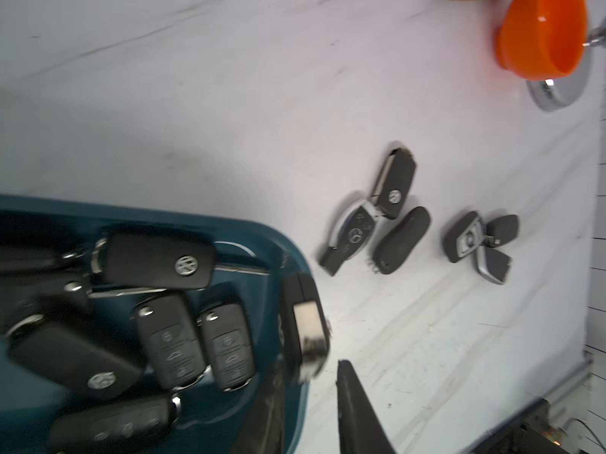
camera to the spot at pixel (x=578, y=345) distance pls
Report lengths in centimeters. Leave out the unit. 53.1
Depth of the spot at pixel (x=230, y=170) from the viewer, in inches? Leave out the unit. 7.6
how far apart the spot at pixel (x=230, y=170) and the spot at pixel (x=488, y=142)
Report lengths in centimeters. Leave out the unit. 33.3
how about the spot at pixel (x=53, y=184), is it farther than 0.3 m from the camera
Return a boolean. false
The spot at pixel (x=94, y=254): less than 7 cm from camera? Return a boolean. false
